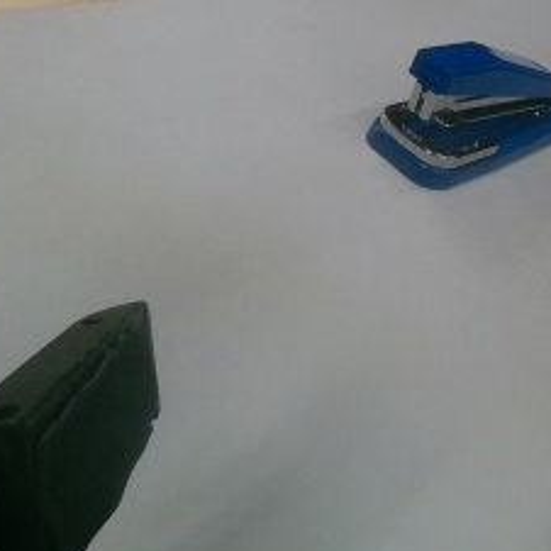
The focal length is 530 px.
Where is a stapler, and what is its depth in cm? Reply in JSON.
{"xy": [479, 115], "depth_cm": 27.8}
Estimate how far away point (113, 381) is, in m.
0.079
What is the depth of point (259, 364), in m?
0.181
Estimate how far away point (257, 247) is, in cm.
21.8
